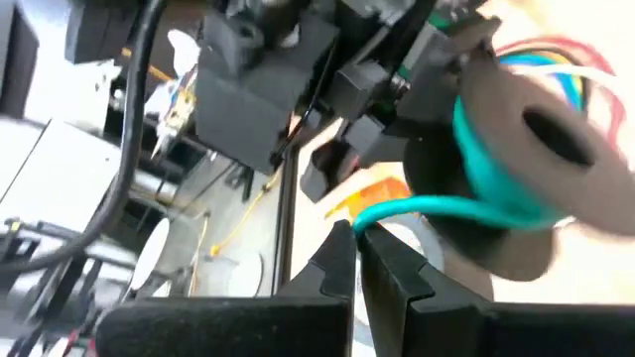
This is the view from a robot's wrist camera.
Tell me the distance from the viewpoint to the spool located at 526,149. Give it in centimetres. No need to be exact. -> Estimated at 9cm.
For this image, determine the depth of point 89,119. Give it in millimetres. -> It's 3999mm away.
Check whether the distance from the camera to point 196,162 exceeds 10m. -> no
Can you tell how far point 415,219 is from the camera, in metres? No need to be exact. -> Roughly 0.24m.
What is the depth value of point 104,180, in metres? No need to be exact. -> Approximately 4.06m.
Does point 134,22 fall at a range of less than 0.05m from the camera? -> no
